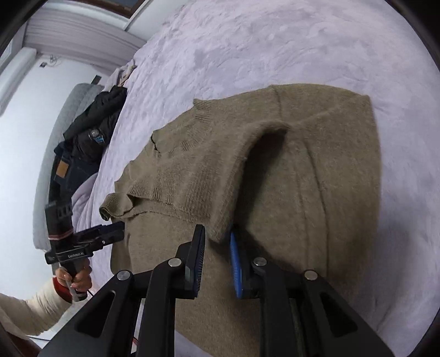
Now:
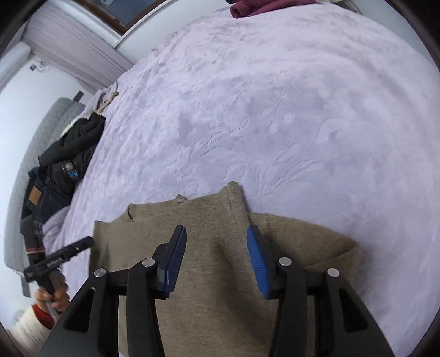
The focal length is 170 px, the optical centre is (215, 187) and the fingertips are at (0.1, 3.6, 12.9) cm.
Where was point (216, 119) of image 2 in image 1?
[224, 43]
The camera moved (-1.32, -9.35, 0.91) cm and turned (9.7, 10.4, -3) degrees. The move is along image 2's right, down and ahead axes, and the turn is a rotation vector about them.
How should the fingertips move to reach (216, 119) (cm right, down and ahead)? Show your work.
In image 1: (224, 43)
Lens distortion: too large to triangulate
Estimated depth ≈ 21.3 cm
Right of the camera ≈ 0.1 cm
Down from the camera ≈ -9.0 cm
Offset = (right, down, depth) - fingertips = (0.1, -9.0, 21.3) - (0.1, 3.6, 12.9) = (0.0, -12.6, 8.4) cm
Between the fingers? no
